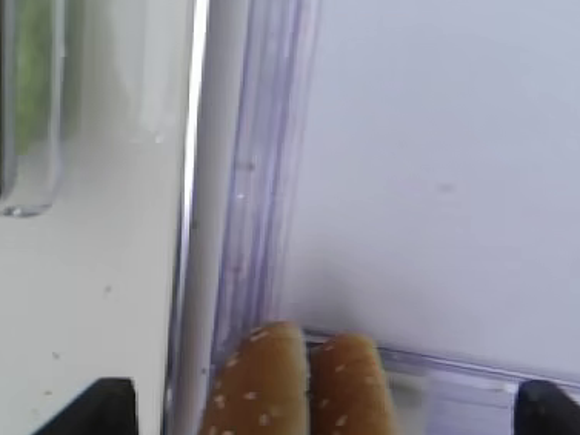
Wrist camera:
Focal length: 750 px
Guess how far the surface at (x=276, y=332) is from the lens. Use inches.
Close to 8.0 inches.
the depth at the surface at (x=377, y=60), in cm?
22.1 centimeters.
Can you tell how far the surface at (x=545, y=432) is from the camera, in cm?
Around 9.5 centimeters.
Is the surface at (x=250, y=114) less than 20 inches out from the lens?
Yes.
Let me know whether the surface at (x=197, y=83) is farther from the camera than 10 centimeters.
Yes.
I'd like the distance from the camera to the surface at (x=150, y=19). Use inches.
8.9 inches or so.
